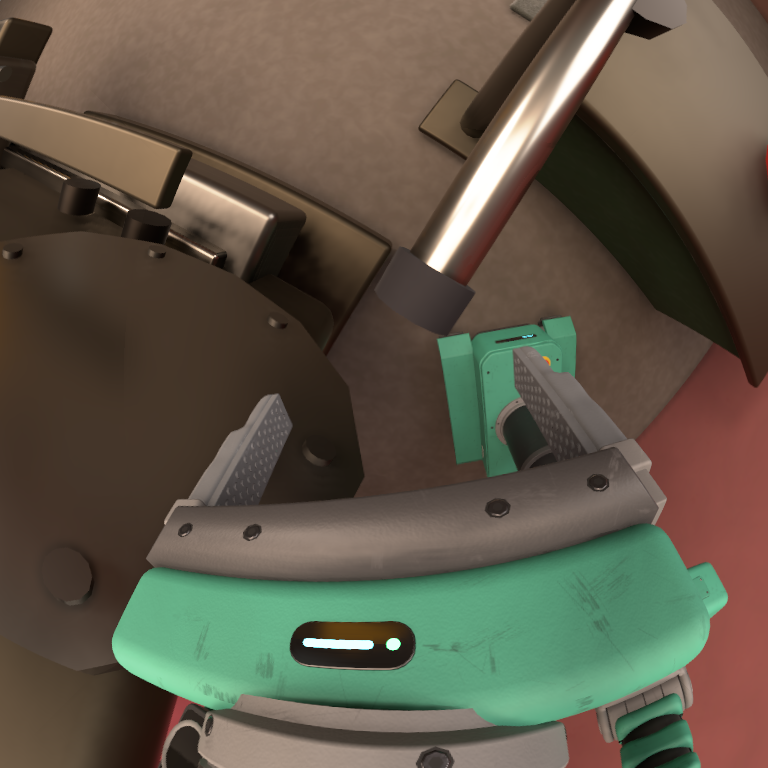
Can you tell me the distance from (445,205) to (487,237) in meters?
0.037

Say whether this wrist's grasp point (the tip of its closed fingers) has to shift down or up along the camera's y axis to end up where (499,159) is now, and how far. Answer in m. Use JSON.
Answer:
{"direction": "up", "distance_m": 0.156}

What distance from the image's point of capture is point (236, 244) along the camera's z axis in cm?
49.4

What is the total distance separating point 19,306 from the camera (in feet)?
0.443

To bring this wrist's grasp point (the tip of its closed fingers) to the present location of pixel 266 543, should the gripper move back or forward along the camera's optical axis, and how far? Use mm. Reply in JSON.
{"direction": "back", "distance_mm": 93}

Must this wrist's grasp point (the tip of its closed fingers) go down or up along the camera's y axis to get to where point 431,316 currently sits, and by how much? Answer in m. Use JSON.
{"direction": "up", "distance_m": 0.050}

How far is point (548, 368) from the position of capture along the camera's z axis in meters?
0.118

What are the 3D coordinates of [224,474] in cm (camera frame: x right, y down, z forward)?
(-5.7, 3.2, 10.5)

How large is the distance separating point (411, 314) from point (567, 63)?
239 millimetres

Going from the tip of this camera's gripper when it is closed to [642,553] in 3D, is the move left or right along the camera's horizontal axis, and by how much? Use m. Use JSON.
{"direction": "right", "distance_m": 0.035}

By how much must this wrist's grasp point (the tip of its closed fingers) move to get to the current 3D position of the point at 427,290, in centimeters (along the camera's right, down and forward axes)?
(2.4, -6.7, 6.7)

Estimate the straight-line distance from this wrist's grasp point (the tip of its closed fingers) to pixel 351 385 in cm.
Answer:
106.7

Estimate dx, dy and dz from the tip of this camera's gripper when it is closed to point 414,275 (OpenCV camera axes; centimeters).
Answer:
(1.6, -7.7, 6.6)

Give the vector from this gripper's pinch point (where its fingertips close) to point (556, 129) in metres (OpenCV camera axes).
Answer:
(0.119, -0.186, 0.013)

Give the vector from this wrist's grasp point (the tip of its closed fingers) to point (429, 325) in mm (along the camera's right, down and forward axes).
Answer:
(27, -45, 81)

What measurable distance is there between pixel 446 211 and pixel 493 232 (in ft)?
0.120

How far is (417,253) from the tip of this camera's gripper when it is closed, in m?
0.123

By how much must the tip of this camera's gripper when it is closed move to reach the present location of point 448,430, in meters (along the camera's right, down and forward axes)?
(0.251, 0.182, 1.141)

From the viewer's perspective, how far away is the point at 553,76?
14.2 centimetres

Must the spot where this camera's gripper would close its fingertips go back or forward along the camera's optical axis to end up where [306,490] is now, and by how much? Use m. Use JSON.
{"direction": "forward", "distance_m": 0.047}
